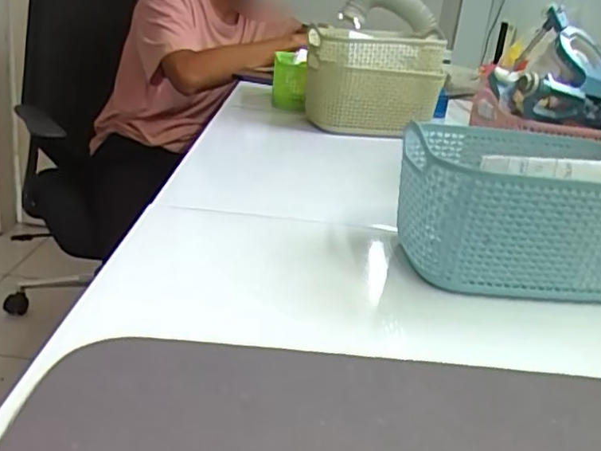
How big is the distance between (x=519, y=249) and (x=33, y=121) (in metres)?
1.21

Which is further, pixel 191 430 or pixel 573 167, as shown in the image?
pixel 573 167

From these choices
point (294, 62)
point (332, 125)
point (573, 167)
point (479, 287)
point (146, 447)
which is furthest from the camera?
point (294, 62)

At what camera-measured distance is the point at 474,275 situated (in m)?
0.35

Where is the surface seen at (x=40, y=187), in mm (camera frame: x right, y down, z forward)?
(-605, -88, 1406)

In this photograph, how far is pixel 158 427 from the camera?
0.23 metres

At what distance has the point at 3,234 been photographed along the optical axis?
2009 millimetres

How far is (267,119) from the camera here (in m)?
0.80

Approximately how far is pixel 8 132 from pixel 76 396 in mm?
2073

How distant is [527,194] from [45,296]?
1573mm

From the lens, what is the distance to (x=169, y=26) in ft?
3.73

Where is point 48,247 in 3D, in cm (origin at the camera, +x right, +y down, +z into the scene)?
(-71.2, 6.2, 170.5)

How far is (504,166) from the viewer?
314mm

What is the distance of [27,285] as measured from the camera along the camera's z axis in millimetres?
1666

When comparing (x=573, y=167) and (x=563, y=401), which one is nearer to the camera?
(x=563, y=401)

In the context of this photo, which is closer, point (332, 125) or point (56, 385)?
point (56, 385)

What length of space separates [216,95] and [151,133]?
312mm

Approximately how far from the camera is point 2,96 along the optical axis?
2.03 metres

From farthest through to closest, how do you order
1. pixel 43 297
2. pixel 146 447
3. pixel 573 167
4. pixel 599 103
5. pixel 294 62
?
pixel 43 297
pixel 294 62
pixel 599 103
pixel 573 167
pixel 146 447

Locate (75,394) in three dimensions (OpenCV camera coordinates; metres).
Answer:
(-0.091, 0.068, 0.245)

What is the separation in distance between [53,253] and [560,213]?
1606 millimetres

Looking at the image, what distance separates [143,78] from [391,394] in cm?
129.5

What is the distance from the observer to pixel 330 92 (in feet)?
2.20
